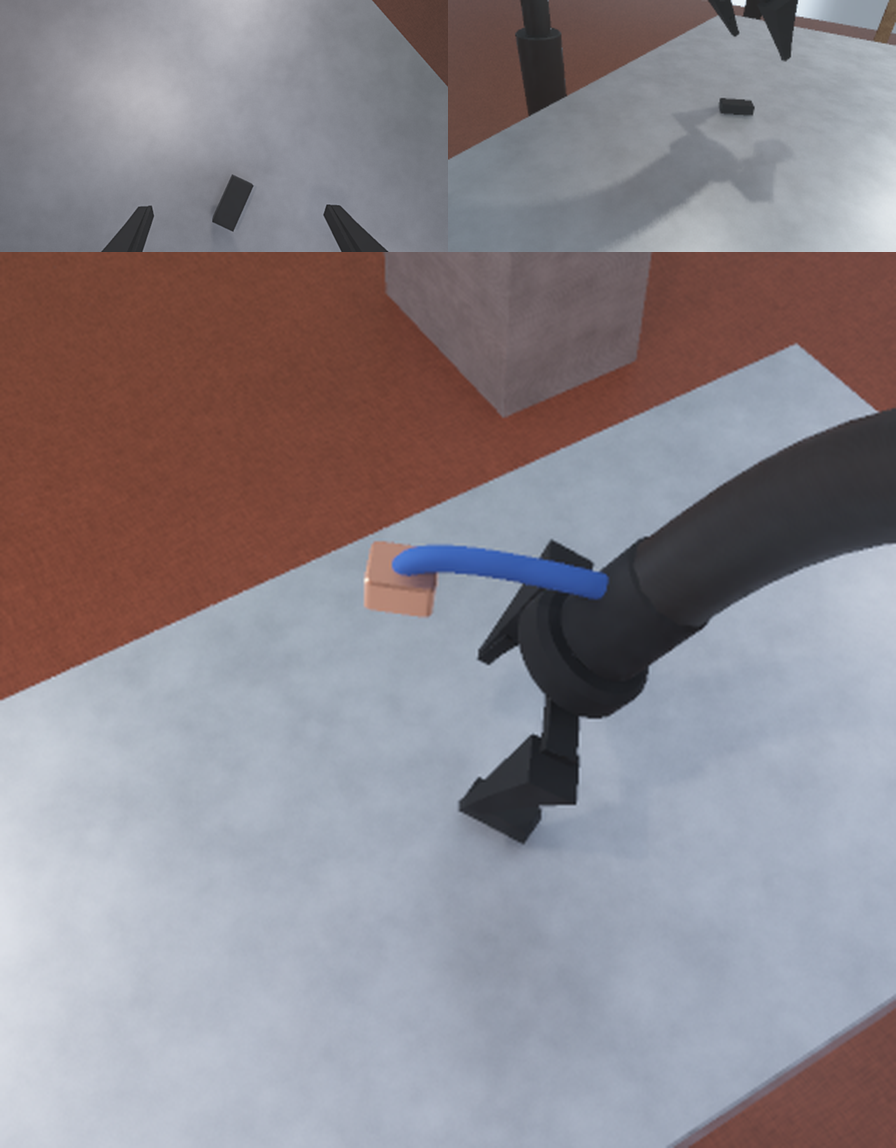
Q: distance from camera to point [397, 85]?
A: 10 inches
Q: What is the distance between point [149, 69] and the block at [232, 203], measured point to point?
A: 7 inches
Q: Can you measure point [241, 209] to point [426, 216]?
A: 8 inches
Q: Work out how far point [426, 216] is from the camera's viewpoint.
A: 9 inches
